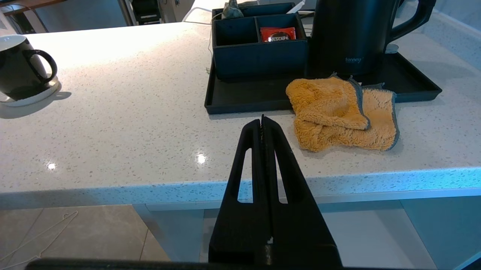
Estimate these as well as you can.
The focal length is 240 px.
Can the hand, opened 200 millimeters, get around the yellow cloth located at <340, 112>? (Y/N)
Y
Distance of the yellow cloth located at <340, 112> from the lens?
31.5 centimeters
